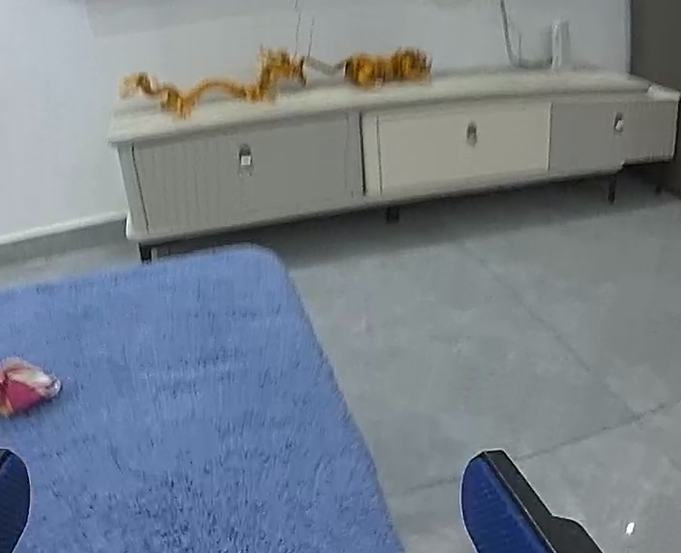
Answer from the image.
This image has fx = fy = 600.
I want to know how far the white TV cabinet located at (392, 165) is from the camera. (in centimetres) Format: JSON
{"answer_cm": 162}
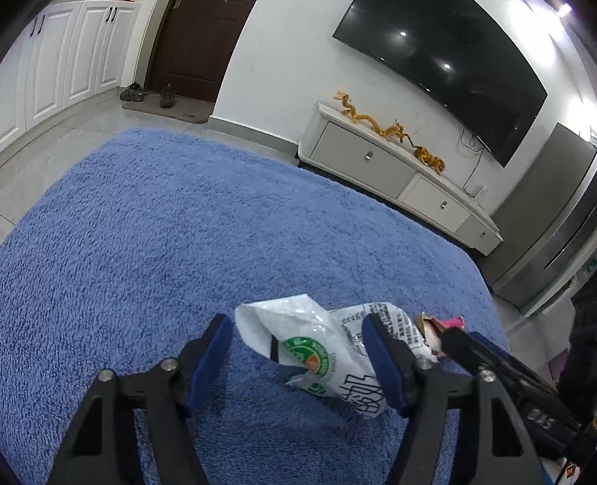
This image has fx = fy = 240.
I want to know how far the blue rug located at (146, 244) is from the camera. (in centimetres) Format: JSON
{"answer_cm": 13}
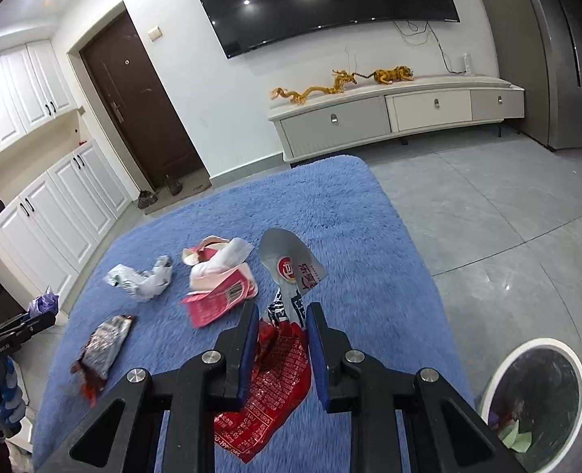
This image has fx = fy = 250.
I want to know how far the crumpled white printed plastic bag located at (142, 279) is from the camera. (in centimetres) Format: JSON
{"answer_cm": 27}
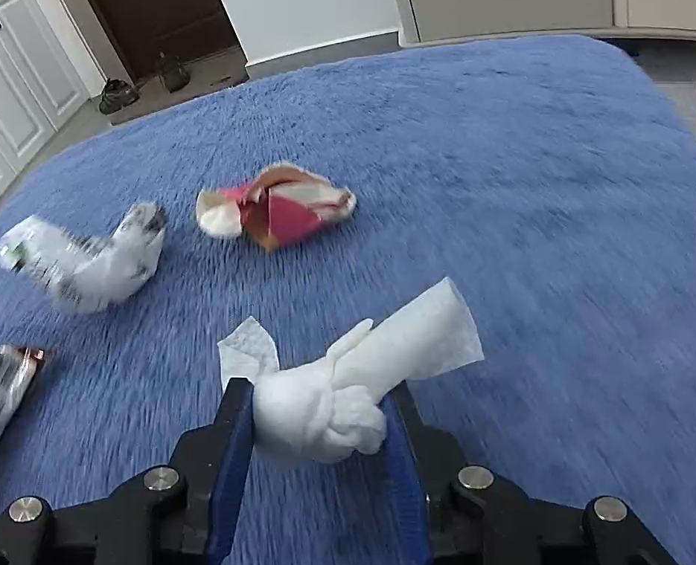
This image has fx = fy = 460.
I want to know how far the rug located at (548, 206) is from the camera. (in centimetres) Format: JSON
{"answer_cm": 18}
